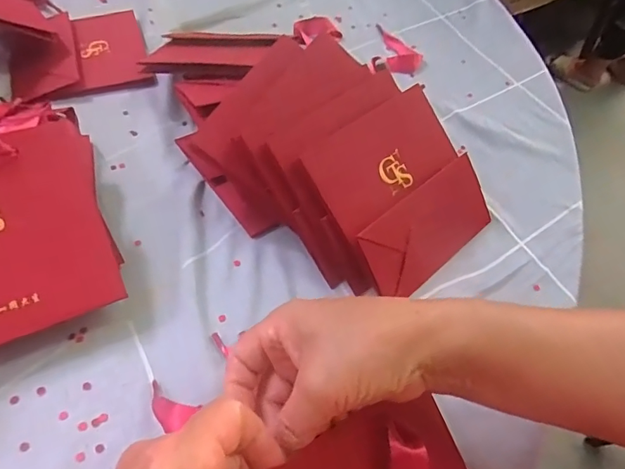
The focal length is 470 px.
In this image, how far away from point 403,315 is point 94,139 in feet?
1.181

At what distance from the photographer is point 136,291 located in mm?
354

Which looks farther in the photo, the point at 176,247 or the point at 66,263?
the point at 176,247

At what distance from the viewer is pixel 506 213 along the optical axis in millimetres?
435

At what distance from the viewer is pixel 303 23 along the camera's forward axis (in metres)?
0.570

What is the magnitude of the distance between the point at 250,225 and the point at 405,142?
5.79 inches

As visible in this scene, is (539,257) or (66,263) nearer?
(66,263)

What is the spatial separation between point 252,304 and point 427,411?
0.482ft

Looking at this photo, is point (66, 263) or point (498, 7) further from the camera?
point (498, 7)

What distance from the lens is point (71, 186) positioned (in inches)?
13.07

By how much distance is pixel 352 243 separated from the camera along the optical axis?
346 mm

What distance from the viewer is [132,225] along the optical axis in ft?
1.277

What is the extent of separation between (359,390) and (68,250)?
0.224 m

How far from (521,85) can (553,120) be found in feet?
0.204

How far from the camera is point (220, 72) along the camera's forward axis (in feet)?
1.571

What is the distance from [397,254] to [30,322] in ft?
0.854

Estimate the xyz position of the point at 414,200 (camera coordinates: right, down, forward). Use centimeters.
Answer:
(8.3, -2.8, 38.1)

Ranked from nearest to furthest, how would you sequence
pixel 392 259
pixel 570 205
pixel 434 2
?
pixel 392 259 < pixel 570 205 < pixel 434 2

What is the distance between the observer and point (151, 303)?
34.9 centimetres

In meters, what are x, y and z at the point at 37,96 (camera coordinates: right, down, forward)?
(-0.279, -0.140, 0.475)

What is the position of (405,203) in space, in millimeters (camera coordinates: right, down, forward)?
(74, -25, 375)

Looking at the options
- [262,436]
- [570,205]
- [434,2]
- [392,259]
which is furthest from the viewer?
[434,2]

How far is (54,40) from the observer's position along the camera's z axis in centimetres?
51.3
